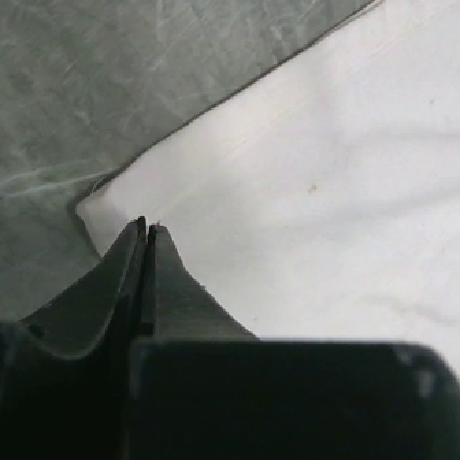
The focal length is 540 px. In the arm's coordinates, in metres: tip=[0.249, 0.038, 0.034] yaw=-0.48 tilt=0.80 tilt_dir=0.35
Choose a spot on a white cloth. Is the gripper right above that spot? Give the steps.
White cloth: pixel (405, 185)
Spot straight below the gripper: (106, 206)
Offset right in the picture ~ 0.159 m
Offset up in the picture ~ -0.023 m (measured in the arm's xy plane; from this camera angle, the point appears above the landing spot)
Picture right, in the arm's axes = (cos(yaw), sin(yaw)) = (cos(-0.48), sin(-0.48)) = (0.887, -0.462)
Picture up, in the arm's axes = (-sin(yaw), cos(yaw)) = (0.462, 0.887)
Move = offset right * picture right + offset up * picture up = 0.159 * (0.887, -0.462) + (-0.023) * (0.462, 0.887) = (0.130, -0.094) m
Target = tip + move = (0.249, 0.038) + (0.130, -0.094) = (0.379, -0.056) m
Length of the move = sqrt(0.130**2 + (-0.094)**2) = 0.160 m
Lined up (within 0.02 m)? 0.160 >= 0.02, so no
